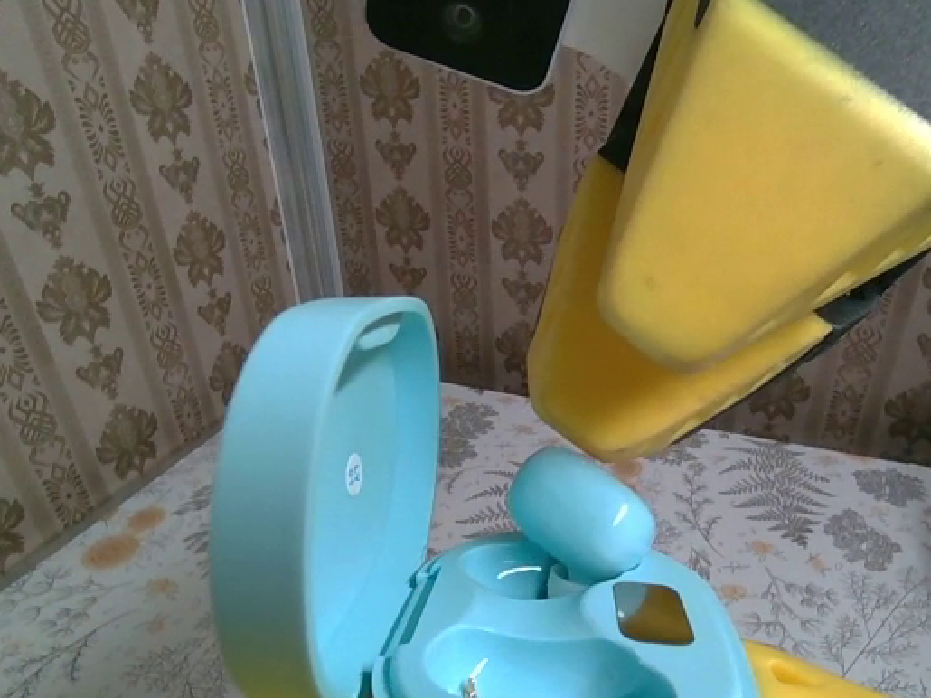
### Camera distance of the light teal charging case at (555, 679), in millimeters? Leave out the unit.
78

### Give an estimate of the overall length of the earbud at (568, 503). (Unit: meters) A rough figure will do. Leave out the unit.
0.02

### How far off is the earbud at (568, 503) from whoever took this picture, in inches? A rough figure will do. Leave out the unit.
4

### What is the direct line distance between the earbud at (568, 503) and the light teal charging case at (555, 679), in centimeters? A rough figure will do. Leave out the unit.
2

